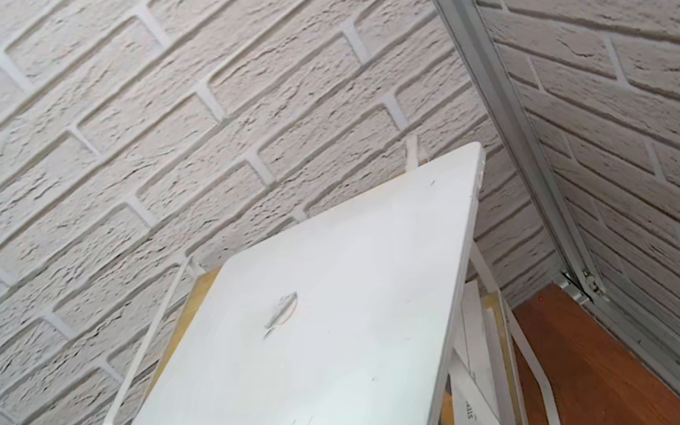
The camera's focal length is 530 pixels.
### Distance, the point at (411,129) to the laptop near (312,331)? Report lengths in inches. Format: JSON
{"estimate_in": 14.7}

### Distance from camera to the laptop near (312,331): does it exceed 5 inches? Format: JSON
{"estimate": true}

### The point at (587,282) is further than the point at (427,358) by how much? Report lengths in inches. Format: JSON
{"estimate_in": 19.1}

### In this picture, how far from the camera is the point at (127,131)? Report lengths in inches. Format: JSON
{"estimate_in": 23.3}

### Determine whether the point at (92,179) is positioned farther from the camera than the point at (277,416). Format: JSON
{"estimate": true}

